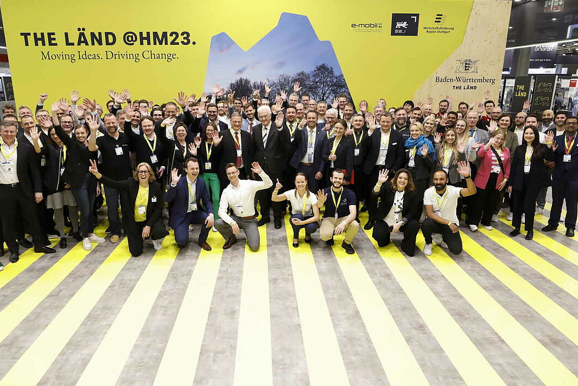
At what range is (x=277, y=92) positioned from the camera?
1022cm

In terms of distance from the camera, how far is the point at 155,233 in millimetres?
5218

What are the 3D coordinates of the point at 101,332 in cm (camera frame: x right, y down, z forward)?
(-184, 137, 354)

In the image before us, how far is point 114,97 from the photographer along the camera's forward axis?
7.21 metres

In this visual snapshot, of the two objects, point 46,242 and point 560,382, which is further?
point 46,242

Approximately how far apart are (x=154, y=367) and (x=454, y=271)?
378 centimetres

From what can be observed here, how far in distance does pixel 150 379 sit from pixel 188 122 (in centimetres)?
478

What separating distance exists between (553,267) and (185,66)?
29.1 ft

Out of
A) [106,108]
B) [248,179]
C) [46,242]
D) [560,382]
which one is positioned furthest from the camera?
[106,108]

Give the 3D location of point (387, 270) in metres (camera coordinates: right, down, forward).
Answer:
(1.28, 1.00, 4.92)

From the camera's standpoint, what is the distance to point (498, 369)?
10.8ft

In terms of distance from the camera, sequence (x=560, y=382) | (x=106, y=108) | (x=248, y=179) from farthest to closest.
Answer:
1. (x=106, y=108)
2. (x=248, y=179)
3. (x=560, y=382)

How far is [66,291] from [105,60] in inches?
285

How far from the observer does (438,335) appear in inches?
145

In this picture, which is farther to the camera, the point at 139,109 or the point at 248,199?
the point at 139,109

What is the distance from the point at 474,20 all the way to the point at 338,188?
303 inches

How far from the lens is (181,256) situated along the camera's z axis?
17.0ft

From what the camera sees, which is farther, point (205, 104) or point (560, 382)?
point (205, 104)

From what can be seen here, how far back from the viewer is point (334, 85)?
399 inches

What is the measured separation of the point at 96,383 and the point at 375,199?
455cm

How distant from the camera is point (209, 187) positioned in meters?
5.99

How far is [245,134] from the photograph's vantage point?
6052 mm

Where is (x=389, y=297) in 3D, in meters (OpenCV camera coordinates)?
(1.13, 1.18, 4.30)
